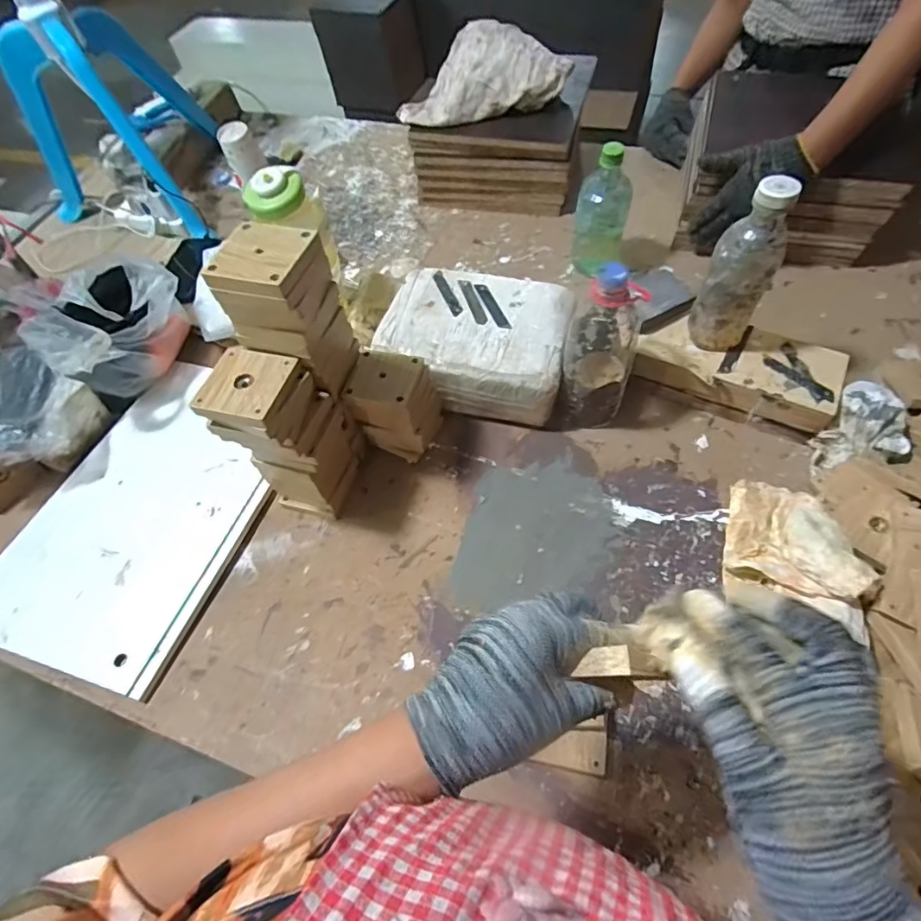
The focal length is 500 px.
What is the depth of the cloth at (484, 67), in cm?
86.4
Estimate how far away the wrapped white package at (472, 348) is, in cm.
73.6
